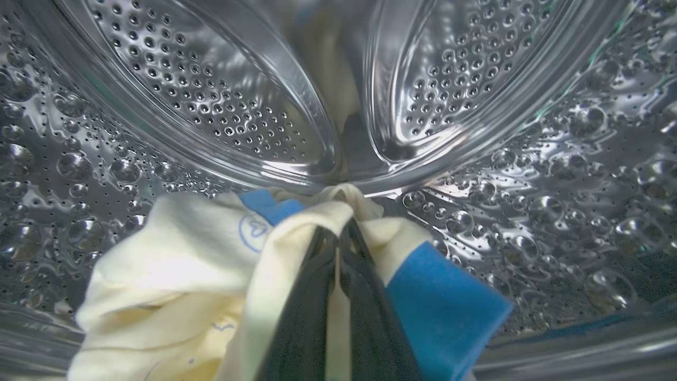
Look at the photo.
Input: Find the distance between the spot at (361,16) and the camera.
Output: 216 mm.
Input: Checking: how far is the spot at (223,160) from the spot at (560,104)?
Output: 341 mm.
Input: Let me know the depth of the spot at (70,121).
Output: 215 mm.
